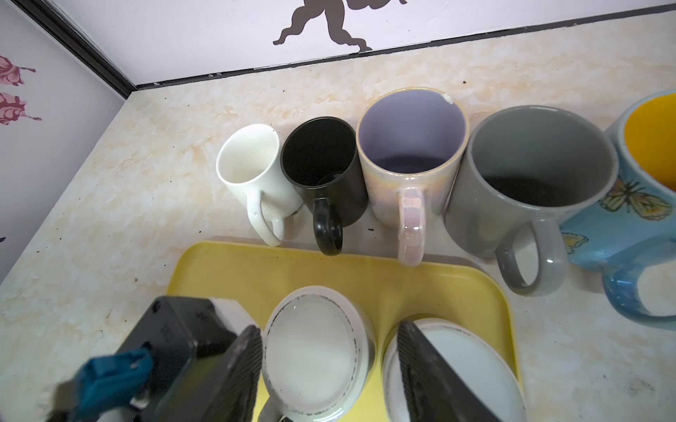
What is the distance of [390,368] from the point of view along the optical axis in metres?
0.14

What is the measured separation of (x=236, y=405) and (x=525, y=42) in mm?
497

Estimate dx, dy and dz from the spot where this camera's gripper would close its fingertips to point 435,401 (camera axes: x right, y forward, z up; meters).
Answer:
(0.031, -0.030, -0.001)

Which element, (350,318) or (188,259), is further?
(188,259)

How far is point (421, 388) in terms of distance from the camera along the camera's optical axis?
75 mm

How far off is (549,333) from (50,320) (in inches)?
24.57

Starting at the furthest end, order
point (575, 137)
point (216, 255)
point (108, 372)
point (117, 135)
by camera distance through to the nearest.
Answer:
point (117, 135)
point (216, 255)
point (575, 137)
point (108, 372)

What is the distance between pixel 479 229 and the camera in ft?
0.65

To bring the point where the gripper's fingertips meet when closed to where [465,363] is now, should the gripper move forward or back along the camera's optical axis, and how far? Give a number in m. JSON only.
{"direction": "forward", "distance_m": 0.032}

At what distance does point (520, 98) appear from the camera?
11.99 inches

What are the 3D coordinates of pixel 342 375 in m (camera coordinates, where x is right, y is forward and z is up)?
(0.009, 0.158, -0.110)

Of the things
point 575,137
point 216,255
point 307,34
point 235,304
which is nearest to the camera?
point 235,304

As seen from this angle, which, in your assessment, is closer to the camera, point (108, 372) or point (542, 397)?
point (108, 372)

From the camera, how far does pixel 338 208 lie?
247 mm

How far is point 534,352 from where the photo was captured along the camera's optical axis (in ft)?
0.65

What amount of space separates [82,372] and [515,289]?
0.25 m

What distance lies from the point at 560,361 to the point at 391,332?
0.436 ft

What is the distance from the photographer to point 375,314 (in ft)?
0.79

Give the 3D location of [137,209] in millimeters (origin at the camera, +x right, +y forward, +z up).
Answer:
(-329, 408, -15)

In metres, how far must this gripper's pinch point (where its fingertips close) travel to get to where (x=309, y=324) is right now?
0.09

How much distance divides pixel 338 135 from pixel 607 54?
0.36 m

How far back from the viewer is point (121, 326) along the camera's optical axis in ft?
1.03

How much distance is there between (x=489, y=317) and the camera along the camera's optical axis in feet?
0.70

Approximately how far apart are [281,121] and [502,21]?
390 millimetres

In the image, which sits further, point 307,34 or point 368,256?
point 307,34

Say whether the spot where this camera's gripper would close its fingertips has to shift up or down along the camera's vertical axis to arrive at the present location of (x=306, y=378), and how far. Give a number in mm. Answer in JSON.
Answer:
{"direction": "down", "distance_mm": 64}

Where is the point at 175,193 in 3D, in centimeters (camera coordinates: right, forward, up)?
(-25.8, 40.0, 1.1)
